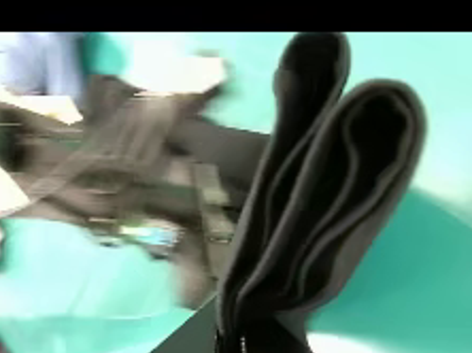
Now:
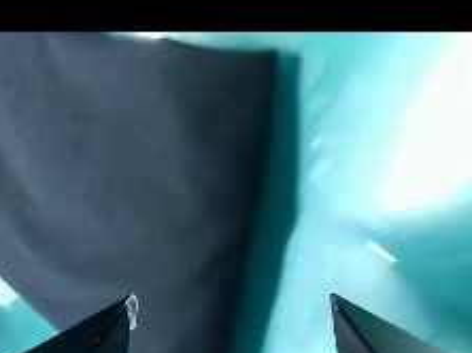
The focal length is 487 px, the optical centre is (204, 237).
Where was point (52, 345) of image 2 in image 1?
on the gripper
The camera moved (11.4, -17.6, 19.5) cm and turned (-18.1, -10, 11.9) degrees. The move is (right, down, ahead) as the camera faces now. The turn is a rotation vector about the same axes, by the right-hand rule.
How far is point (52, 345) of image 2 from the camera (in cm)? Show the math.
In image 1: it moves with the camera, so can't triangulate
Depth ≈ 12.8 cm
